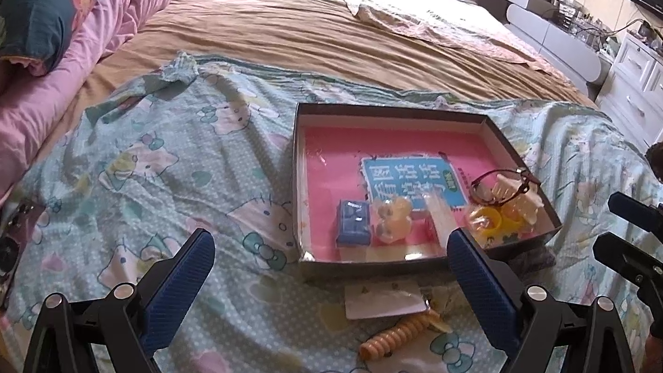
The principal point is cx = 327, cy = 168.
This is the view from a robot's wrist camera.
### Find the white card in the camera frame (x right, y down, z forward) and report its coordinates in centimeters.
(3.1, 11.7, 21.0)

